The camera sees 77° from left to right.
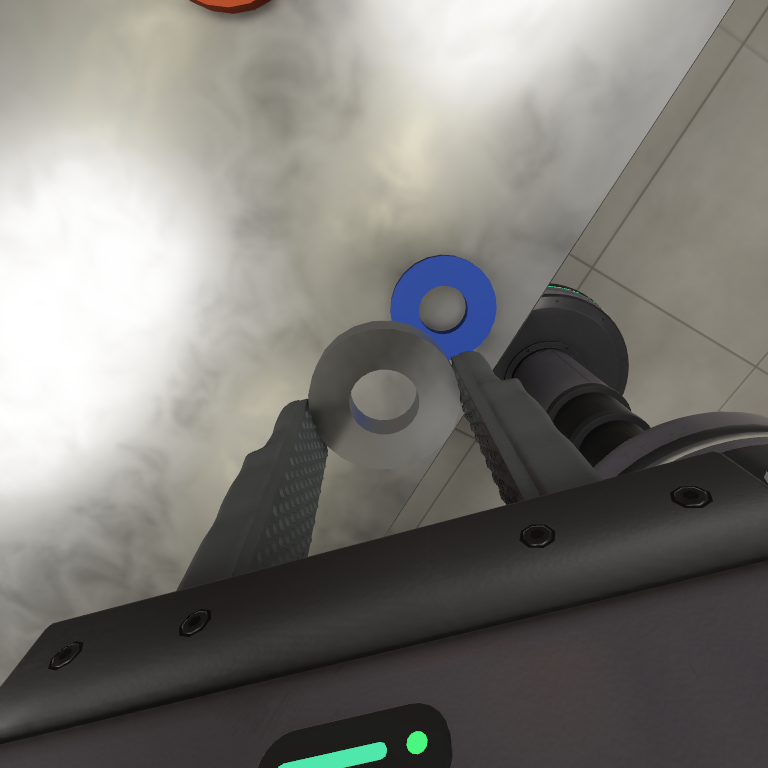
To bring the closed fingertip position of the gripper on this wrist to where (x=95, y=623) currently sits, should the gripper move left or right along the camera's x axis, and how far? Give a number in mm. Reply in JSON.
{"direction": "left", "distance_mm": 47}

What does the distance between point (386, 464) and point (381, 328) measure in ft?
0.18

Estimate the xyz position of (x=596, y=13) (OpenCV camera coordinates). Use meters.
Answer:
(0.170, -0.297, 0.384)

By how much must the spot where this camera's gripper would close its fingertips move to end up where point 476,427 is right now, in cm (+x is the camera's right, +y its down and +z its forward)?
(2.6, 0.5, -4.2)

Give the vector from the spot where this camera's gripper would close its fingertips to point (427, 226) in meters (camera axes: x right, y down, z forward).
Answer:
(0.039, -0.152, 0.253)

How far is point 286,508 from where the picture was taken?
5.01 inches

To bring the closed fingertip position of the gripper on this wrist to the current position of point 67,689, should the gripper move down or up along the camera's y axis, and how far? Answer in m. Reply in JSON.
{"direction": "down", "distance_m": 0.033}

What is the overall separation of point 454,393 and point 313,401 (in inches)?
2.04

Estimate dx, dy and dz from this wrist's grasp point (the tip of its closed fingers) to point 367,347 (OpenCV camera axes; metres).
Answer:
(-0.007, -0.021, -0.016)

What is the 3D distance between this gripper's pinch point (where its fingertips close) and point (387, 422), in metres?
0.009

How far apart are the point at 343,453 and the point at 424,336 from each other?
0.05 m

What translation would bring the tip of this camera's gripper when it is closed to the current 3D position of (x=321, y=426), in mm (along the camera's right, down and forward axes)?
(-25, 8, -6)

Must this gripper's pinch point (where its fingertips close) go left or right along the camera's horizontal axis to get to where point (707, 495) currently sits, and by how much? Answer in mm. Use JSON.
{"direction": "right", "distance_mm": 41}

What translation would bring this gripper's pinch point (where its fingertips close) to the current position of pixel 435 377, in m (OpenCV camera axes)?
(0.017, -0.010, -0.012)

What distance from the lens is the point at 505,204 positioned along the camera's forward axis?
432 millimetres

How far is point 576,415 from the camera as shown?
2.742 feet

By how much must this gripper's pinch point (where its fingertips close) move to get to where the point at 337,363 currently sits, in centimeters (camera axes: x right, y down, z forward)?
(-1.8, -1.5, -1.5)

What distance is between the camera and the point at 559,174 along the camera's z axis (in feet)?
1.39

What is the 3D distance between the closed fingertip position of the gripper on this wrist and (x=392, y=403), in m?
0.31

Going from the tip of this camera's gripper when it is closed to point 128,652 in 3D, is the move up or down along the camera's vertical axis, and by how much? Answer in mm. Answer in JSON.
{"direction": "down", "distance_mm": 30}
